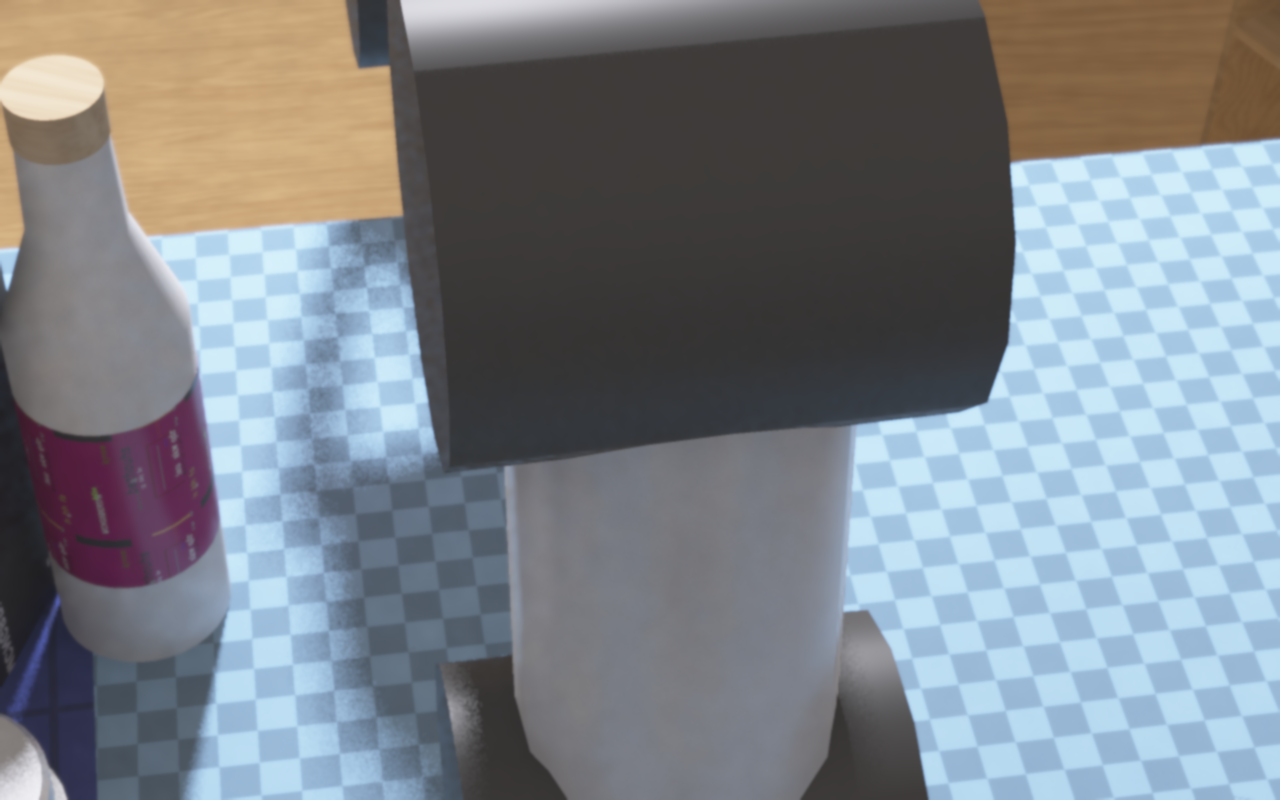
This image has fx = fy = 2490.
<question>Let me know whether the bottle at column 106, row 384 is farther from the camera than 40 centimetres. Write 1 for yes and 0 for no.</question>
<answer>1</answer>
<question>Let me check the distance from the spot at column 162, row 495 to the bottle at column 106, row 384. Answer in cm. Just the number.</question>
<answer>5.8</answer>
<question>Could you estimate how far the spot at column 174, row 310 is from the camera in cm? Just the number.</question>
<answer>78.6</answer>
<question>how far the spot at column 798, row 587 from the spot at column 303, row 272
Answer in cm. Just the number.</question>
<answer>48.5</answer>
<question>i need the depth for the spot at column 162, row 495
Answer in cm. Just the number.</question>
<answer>81.8</answer>
